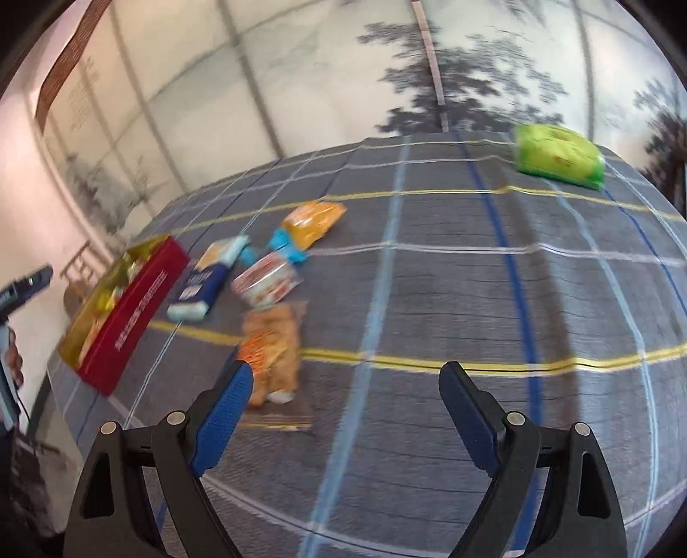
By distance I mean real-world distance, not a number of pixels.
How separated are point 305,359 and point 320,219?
0.146m

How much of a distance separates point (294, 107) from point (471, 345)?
0.754 meters

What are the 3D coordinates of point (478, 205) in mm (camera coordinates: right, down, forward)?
(142, -90, 244)

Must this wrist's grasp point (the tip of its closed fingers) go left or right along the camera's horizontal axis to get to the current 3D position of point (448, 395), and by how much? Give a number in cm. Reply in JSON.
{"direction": "right", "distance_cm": 4.0}

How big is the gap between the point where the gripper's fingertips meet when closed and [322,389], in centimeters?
3.9

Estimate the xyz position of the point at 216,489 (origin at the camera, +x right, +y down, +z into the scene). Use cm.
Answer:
(-8.2, 12.7, 11.8)

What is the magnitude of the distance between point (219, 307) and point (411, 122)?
2.088ft

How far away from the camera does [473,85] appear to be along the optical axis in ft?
1.466

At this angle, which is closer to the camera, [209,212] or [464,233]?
[464,233]

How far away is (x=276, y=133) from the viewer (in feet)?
2.242

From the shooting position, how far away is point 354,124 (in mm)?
618

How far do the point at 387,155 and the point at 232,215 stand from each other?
285 millimetres

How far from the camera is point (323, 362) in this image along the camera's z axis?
17.0 cm

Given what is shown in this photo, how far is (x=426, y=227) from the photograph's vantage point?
24.0 centimetres

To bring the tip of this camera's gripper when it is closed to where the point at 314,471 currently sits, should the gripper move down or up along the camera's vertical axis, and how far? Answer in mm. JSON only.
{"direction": "down", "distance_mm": 62}

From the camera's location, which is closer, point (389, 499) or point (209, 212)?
point (389, 499)

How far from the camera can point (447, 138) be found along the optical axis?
426 millimetres

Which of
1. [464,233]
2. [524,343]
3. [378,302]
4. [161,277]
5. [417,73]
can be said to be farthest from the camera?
[417,73]

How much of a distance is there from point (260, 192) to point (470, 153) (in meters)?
0.376

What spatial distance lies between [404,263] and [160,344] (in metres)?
0.260

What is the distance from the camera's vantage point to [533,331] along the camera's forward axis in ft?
0.451

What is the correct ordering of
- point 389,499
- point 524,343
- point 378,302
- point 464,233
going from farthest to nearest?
point 464,233
point 378,302
point 524,343
point 389,499

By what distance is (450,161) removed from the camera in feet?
1.118

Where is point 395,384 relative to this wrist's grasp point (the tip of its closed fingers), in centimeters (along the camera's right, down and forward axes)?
(2.9, 1.8, 1.7)

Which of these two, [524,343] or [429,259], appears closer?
[524,343]

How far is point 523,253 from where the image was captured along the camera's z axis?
0.597 feet

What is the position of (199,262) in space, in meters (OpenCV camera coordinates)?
(-0.179, -0.035, 0.291)
